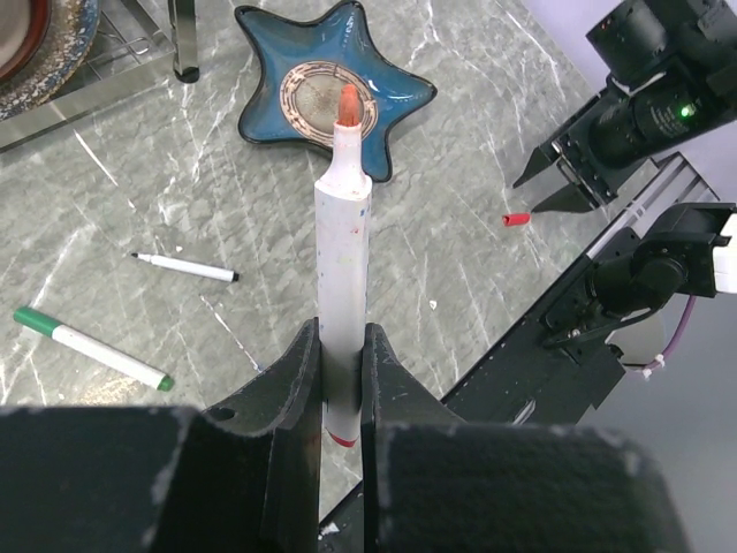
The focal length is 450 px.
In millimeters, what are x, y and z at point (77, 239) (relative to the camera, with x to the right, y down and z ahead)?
(-237, -33, 366)

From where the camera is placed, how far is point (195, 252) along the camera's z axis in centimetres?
39.4

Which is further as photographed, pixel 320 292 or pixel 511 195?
pixel 511 195

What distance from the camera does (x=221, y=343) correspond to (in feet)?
1.247

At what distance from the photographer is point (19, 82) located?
13.75 inches

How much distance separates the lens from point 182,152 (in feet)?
1.365

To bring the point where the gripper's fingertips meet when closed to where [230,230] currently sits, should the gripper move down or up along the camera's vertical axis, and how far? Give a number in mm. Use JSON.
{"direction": "up", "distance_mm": 62}

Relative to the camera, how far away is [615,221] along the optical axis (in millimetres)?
576

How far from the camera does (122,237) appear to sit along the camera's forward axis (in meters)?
0.378

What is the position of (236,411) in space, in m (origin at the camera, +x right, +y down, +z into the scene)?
(-0.022, 0.023, 0.077)

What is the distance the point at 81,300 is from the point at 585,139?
18.20 inches

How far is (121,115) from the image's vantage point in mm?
407

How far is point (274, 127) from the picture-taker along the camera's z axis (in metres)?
0.438

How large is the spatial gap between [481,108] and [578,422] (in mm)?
379

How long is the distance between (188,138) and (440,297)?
0.289 metres

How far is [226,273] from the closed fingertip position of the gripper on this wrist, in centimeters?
26.8

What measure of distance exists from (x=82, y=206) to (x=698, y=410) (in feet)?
2.246

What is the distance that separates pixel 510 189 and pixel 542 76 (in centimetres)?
20.0

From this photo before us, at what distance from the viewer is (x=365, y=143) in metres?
0.464

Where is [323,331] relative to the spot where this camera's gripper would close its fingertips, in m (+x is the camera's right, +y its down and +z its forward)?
(-0.006, -0.004, -0.030)

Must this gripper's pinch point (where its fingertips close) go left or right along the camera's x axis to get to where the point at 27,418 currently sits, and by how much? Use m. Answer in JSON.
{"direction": "left", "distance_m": 0.021}

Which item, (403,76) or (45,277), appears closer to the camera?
(45,277)

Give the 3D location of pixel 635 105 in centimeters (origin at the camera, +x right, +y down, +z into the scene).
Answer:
(22.2, -14.4, 37.0)

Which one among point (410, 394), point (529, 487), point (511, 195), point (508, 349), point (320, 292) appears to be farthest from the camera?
point (511, 195)

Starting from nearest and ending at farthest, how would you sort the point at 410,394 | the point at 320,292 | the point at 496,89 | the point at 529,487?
the point at 529,487, the point at 410,394, the point at 320,292, the point at 496,89

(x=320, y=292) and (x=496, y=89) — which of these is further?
(x=496, y=89)

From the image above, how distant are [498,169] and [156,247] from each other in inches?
15.07
